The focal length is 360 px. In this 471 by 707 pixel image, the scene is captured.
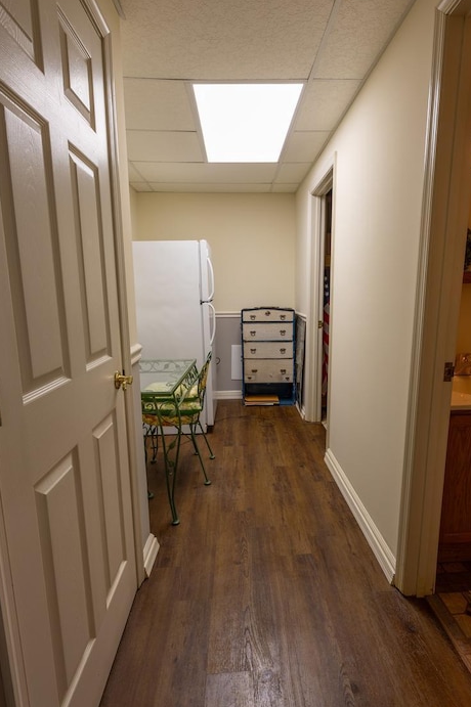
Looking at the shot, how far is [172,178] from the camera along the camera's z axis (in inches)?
144

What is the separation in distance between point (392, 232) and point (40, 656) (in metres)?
1.87

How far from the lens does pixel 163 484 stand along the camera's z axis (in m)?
2.60

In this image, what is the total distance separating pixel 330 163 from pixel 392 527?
2.44 meters

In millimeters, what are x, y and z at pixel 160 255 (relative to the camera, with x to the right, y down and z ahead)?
(-649, -867, 3277)

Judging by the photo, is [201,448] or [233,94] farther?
[201,448]

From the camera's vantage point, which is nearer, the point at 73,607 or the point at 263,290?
the point at 73,607

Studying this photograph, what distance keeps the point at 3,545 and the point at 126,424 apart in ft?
2.70

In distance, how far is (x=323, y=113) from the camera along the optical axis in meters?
2.30

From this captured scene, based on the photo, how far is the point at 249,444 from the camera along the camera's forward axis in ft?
10.4

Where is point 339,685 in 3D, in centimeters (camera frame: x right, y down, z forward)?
(36, 113, 121)

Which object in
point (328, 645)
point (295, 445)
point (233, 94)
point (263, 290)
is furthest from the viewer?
point (263, 290)

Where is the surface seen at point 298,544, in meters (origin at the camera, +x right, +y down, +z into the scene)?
(0.34, 1.02, 1.90)

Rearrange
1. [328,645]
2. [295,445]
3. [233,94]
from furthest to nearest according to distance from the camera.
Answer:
[295,445] > [233,94] > [328,645]

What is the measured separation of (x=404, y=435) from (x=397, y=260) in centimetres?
77

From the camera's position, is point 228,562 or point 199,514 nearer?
point 228,562

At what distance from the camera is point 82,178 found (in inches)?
45.2

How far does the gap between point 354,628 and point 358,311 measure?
154cm

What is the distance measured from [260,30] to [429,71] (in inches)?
30.2

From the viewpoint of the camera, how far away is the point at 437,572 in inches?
66.3

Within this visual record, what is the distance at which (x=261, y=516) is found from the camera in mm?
2160

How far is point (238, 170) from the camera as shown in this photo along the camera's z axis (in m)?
3.40

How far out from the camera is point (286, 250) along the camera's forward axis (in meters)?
4.30
